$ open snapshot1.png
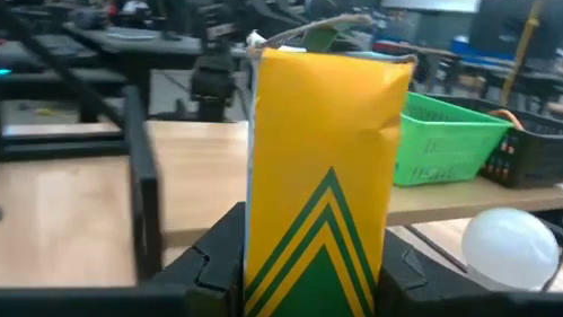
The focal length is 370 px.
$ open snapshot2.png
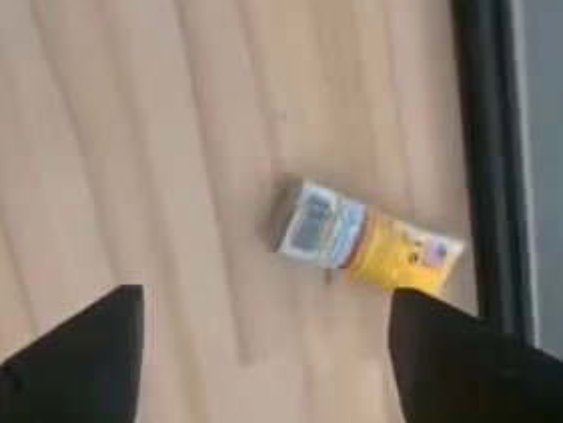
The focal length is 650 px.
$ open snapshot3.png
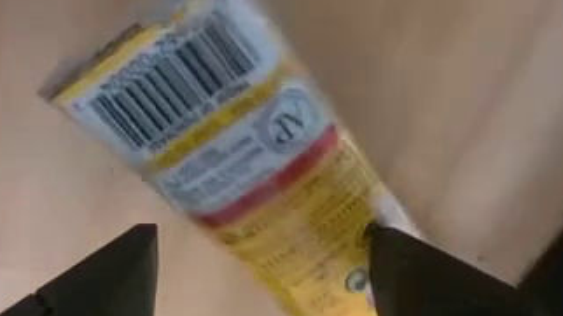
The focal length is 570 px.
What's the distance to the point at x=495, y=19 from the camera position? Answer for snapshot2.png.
0.312m

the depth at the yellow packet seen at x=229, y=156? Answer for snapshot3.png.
0.092m

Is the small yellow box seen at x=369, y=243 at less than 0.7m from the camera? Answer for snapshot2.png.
yes

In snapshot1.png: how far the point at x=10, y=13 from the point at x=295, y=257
0.589m

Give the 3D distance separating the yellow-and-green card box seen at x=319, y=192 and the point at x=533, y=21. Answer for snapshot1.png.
3.402m

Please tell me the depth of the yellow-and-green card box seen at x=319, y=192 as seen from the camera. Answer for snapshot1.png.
0.066m

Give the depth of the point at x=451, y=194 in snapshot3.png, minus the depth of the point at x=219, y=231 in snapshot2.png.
-0.163m

